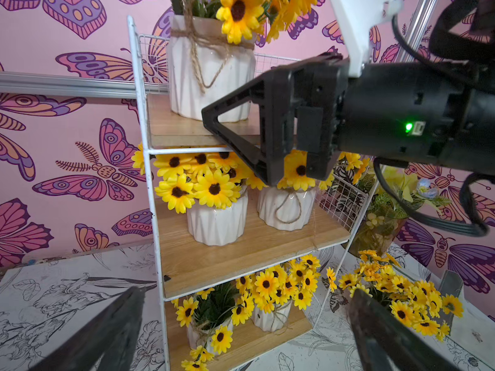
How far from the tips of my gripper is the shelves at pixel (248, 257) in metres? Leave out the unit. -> 0.197
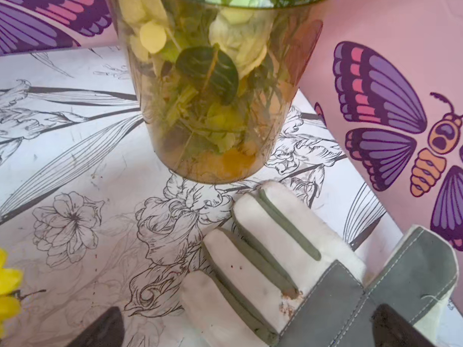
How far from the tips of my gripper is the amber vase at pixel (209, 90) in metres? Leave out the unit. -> 0.133
